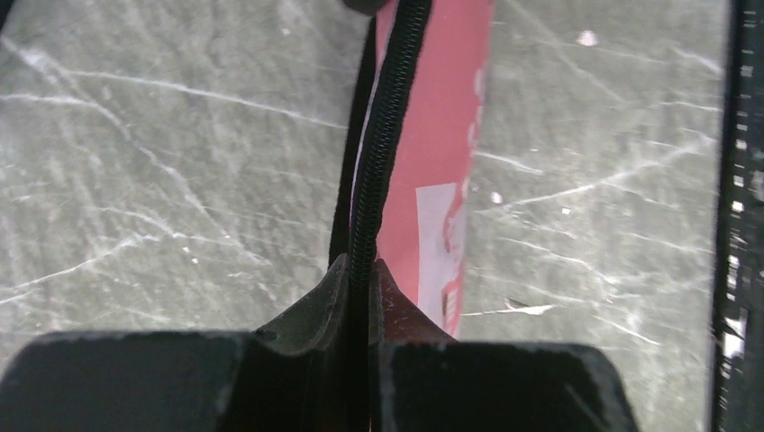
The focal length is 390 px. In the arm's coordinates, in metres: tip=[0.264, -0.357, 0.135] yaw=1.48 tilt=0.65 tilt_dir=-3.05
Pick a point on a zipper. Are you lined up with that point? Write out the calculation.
Zipper: pixel (380, 139)
Going straight down, the gripper lands at: (397, 201)
Offset right in the picture ~ 0.009 m (measured parallel to the ground, though from here the point appears left of the landing spot)
Offset up in the picture ~ 0.048 m
Picture right, in the arm's axes = (cos(yaw), sin(yaw)) = (cos(1.48), sin(1.48)) = (0.091, 0.996)
Picture up, in the arm's axes = (-sin(yaw), cos(yaw)) = (-0.996, 0.091)
Move = offset right * picture right + offset up * picture up = 0.009 * (0.091, 0.996) + 0.048 * (-0.996, 0.091) = (-0.047, 0.013) m
Target = tip + move = (0.264, -0.357) + (-0.047, 0.013) = (0.217, -0.344) m
Length of the move = sqrt((-0.047)**2 + 0.013**2) = 0.049 m
Lined up (within 0.02 m)? 0.049 >= 0.02, so no
